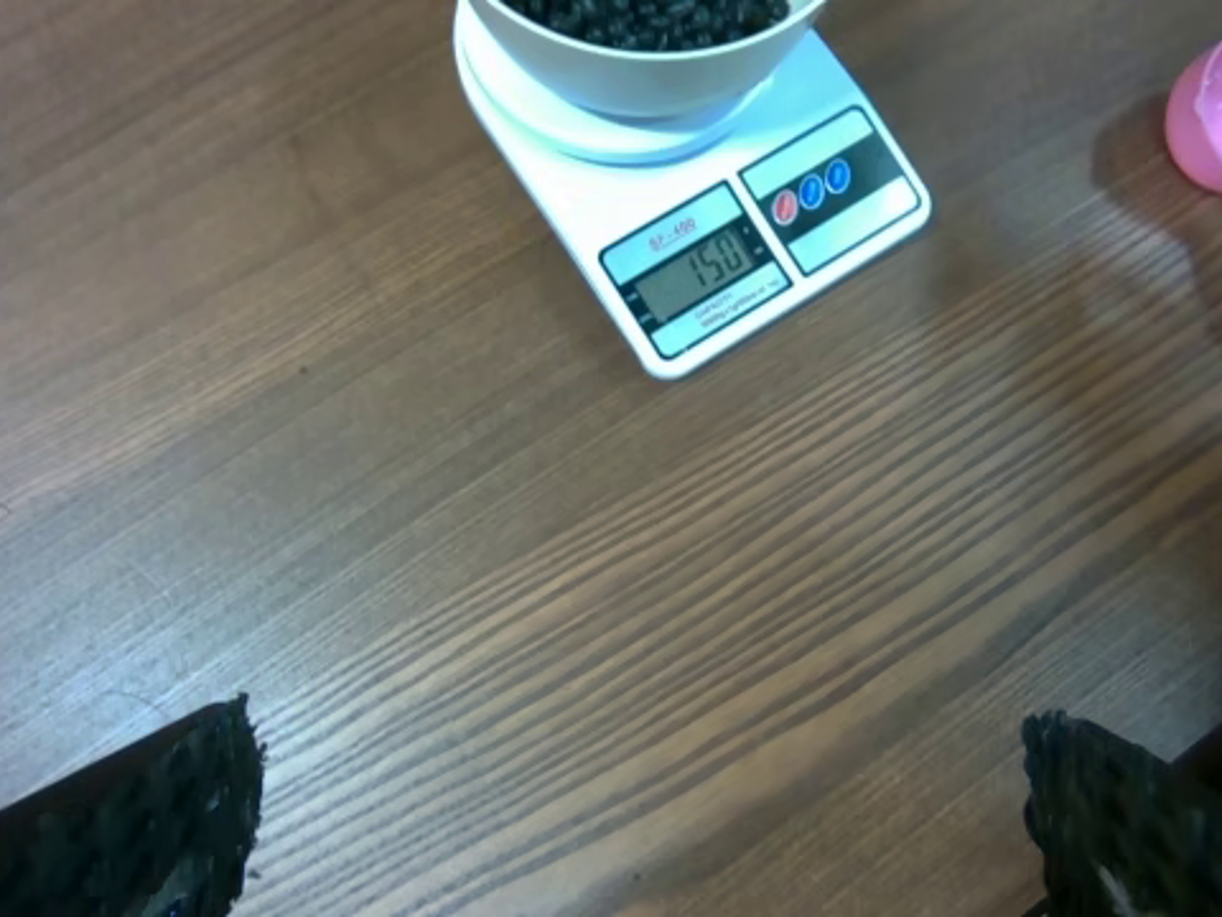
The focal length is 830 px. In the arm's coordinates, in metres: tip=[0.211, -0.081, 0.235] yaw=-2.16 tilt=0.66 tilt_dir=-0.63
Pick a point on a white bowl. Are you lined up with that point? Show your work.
White bowl: pixel (640, 85)
Spot straight below the gripper: (638, 665)
Error right in the picture ≈ -0.003 m
Error up in the picture ≈ 0.204 m
Picture right, in the arm's axes = (cos(yaw), sin(yaw)) = (cos(-2.16), sin(-2.16)) = (-0.556, -0.831)
Picture up, in the arm's axes = (-sin(yaw), cos(yaw)) = (0.831, -0.556)
Move = error right * picture right + error up * picture up = -0.003 * (-0.556, -0.831) + 0.204 * (0.831, -0.556) = (0.171, -0.111) m
Goal = tip + move = (0.211, -0.081) + (0.171, -0.111) = (0.382, -0.192) m
Length of the move = sqrt(0.171^2 + (-0.111)^2) = 0.204 m
Lined up (within 0.02 m)? 0.204 >= 0.02, so no
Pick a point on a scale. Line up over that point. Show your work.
Scale: pixel (719, 207)
Spot straight below the gripper: (638, 665)
Error right in the picture ≈ 0.032 m
Error up in the picture ≈ 0.191 m
Picture right, in the arm's axes = (cos(yaw), sin(yaw)) = (cos(-2.16), sin(-2.16)) = (-0.556, -0.831)
Picture up, in the arm's axes = (-sin(yaw), cos(yaw)) = (0.831, -0.556)
Move = error right * picture right + error up * picture up = 0.032 * (-0.556, -0.831) + 0.191 * (0.831, -0.556) = (0.141, -0.133) m
Goal = tip + move = (0.211, -0.081) + (0.141, -0.133) = (0.352, -0.214) m
Length of the move = sqrt(0.141^2 + (-0.133)^2) = 0.194 m
Lined up already (within 0.02 m)? 0.194 >= 0.02, so no
